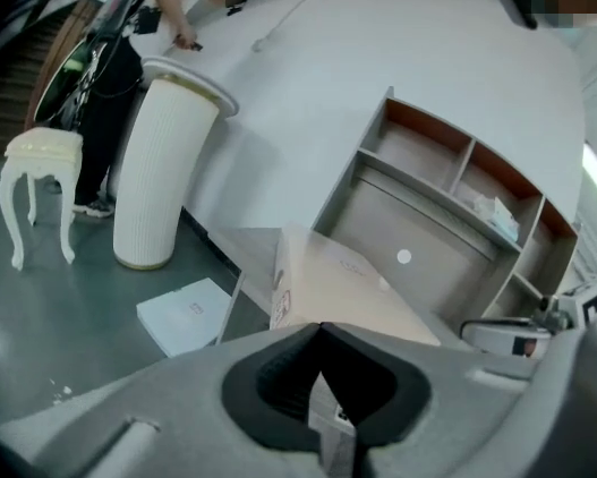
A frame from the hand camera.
depth reading for the white ribbed pedestal at <168, 170>:
564 millimetres
farther one between the point at <338, 186> and the point at <219, 309>:
the point at <219, 309>
range to the point at <465, 131>:
315 millimetres
